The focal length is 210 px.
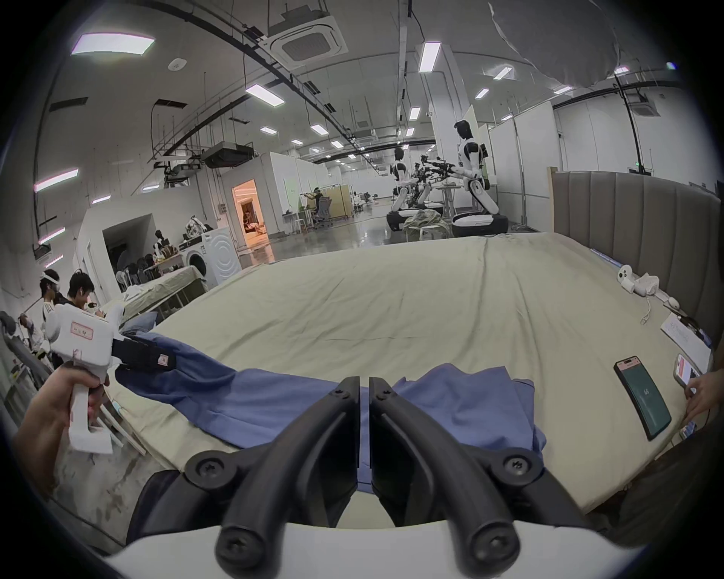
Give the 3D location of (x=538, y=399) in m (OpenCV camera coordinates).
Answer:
(0.237, 0.148, 0.199)

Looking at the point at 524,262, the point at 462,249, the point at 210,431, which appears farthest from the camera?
the point at 462,249

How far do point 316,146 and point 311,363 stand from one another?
29.668ft

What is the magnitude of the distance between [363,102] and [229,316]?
9.554 meters

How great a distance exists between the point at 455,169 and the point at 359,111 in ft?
24.924

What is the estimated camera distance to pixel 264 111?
564.6 centimetres

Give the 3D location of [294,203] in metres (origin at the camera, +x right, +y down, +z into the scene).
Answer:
(-2.536, -3.267, 7.430)

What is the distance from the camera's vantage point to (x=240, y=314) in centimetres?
63.4

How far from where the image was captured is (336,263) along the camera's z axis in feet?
3.149

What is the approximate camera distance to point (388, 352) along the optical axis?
36.7 centimetres

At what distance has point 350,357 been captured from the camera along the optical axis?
1.221ft

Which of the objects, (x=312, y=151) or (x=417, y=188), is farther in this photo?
(x=312, y=151)

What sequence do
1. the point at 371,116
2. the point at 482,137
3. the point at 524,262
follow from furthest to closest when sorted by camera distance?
1. the point at 371,116
2. the point at 482,137
3. the point at 524,262

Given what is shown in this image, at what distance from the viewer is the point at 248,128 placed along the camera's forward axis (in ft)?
20.310

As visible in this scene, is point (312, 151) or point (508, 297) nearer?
point (508, 297)

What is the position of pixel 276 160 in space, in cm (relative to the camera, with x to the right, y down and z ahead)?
(-302.9, -462.1, 637.8)

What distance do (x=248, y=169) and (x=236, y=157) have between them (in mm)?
807

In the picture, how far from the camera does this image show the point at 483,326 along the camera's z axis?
37.1 centimetres

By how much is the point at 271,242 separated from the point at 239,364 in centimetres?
684.7

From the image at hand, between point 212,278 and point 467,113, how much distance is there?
478.4 cm

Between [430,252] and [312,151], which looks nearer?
[430,252]

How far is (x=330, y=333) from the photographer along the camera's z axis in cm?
45.6

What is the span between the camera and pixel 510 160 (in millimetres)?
2557
